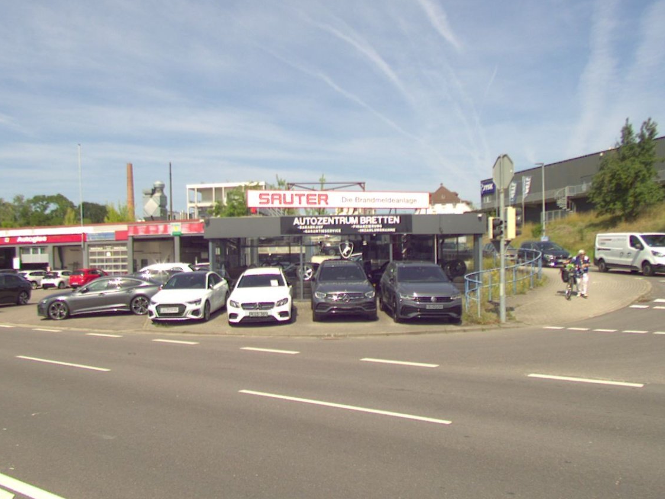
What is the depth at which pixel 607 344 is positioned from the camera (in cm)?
1243

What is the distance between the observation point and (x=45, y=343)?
14046mm

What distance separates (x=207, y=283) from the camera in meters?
18.9

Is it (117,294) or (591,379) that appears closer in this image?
(591,379)

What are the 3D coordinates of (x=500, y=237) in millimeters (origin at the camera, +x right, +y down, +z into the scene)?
(4582, -323, 16652)

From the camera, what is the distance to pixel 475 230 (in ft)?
75.7

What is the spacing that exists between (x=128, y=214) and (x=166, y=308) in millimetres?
60741

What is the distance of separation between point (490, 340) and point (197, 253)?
48.2 metres

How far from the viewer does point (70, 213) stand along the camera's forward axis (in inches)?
2997

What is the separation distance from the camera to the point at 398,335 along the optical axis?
598 inches

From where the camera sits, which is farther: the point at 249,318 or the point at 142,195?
the point at 142,195

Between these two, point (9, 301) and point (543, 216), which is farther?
point (543, 216)

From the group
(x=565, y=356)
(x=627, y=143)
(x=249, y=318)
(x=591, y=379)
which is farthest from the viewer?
(x=627, y=143)

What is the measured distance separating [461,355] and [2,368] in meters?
8.51

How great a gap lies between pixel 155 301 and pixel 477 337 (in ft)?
30.5

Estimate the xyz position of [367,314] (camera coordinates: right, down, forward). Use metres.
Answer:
(0.95, 1.80, 16.76)

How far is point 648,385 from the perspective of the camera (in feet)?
28.5

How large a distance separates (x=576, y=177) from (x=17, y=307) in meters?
65.0

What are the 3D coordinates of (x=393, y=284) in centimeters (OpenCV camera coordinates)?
(173, 99, 1718)

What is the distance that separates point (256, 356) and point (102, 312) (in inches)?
410

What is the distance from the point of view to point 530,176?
270ft

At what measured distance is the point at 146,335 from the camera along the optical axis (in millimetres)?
16178

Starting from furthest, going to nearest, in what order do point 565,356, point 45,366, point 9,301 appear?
1. point 9,301
2. point 565,356
3. point 45,366
